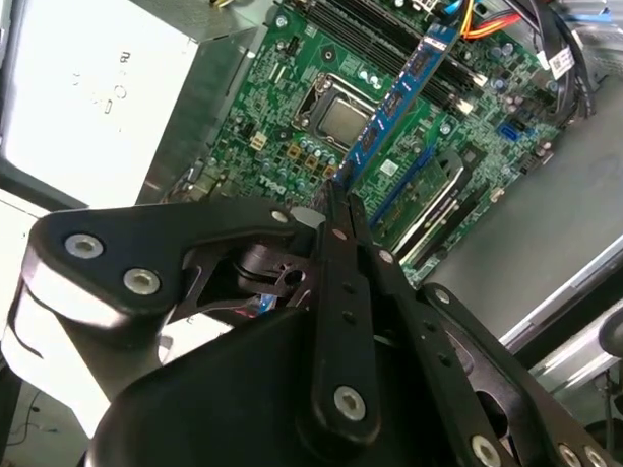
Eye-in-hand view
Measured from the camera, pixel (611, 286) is 0.217 metres away.
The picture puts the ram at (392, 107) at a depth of 0.169 metres.
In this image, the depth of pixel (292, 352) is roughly 0.079 metres.
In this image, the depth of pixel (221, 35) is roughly 0.226 metres.
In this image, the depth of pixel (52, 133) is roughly 0.212 metres.
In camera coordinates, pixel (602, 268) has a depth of 0.218 metres.
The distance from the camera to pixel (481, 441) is 0.070 metres.
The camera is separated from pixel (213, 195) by 0.355 metres.
